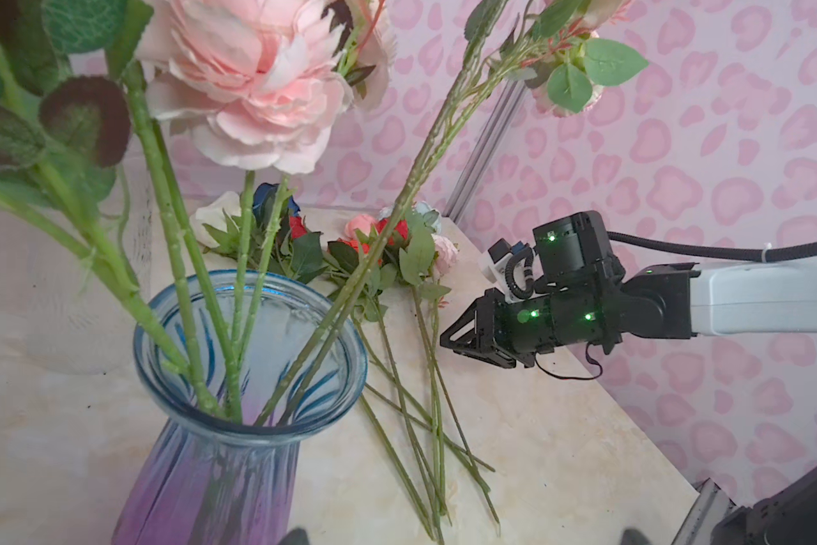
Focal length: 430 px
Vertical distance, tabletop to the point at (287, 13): 34 centimeters
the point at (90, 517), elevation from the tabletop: 0 centimeters
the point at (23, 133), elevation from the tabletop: 30 centimeters
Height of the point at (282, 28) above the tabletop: 34 centimeters
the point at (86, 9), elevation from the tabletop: 33 centimeters
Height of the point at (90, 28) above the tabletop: 32 centimeters
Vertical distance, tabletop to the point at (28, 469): 0 centimeters
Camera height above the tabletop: 38 centimeters
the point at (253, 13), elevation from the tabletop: 34 centimeters
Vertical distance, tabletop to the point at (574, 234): 26 centimeters
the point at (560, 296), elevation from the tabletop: 20 centimeters
